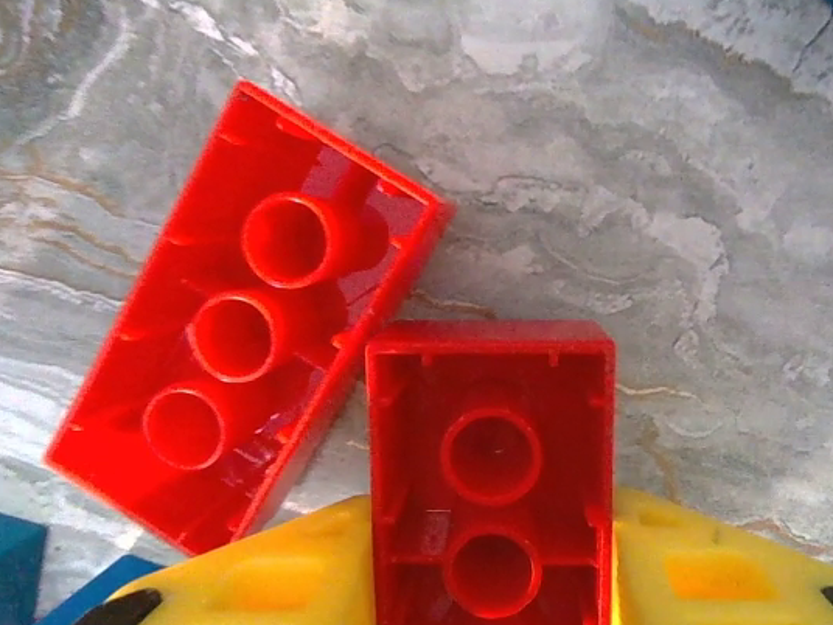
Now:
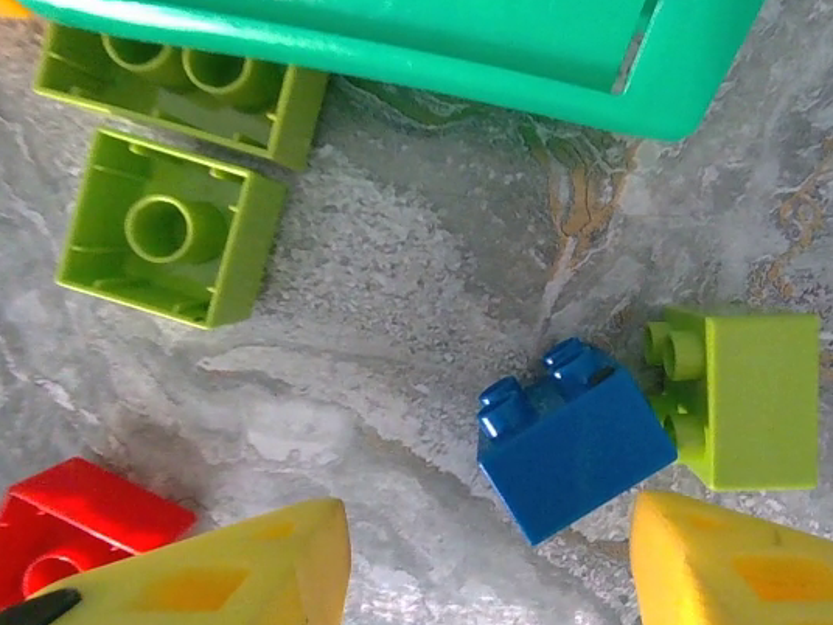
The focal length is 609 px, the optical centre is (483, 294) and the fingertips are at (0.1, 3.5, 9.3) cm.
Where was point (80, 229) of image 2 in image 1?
out of view
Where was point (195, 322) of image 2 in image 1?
out of view
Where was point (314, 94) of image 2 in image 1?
out of view
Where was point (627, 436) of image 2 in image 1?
out of view
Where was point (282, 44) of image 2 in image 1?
out of view
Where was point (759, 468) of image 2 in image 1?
out of view
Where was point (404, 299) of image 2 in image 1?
out of view
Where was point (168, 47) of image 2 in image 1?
out of view
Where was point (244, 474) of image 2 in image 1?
[461, 101]
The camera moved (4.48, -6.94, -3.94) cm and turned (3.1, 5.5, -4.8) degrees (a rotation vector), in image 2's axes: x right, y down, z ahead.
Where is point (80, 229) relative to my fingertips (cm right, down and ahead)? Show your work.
Same point in image 1: out of view, so can't triangulate
Estimated depth ~ 11.6 cm
Right of the camera = (x - centre x) * depth / focal length = (80 - 483) * 11.6 / 609 = -7.7 cm
Down from the camera = (y - centre y) * depth / focal length = (229 - 294) * 11.6 / 609 = -1.2 cm
Offset = (right, down, depth) - fingertips = (-7.7, -1.2, 11.6) - (0.1, 3.5, 9.3) = (-7.8, -4.7, 2.3) cm
Between the fingers? no
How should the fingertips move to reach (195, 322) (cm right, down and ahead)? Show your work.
Same point in image 1: out of view, so can't triangulate
Estimated depth ~ 11.5 cm
Right of the camera = (x - centre x) * depth / focal length = (195 - 483) * 11.5 / 609 = -5.4 cm
Down from the camera = (y - centre y) * depth / focal length = (322 - 294) * 11.5 / 609 = 0.5 cm
Offset = (right, down, depth) - fingertips = (-5.4, 0.5, 11.5) - (0.1, 3.5, 9.3) = (-5.5, -3.0, 2.2) cm
Between the fingers? no
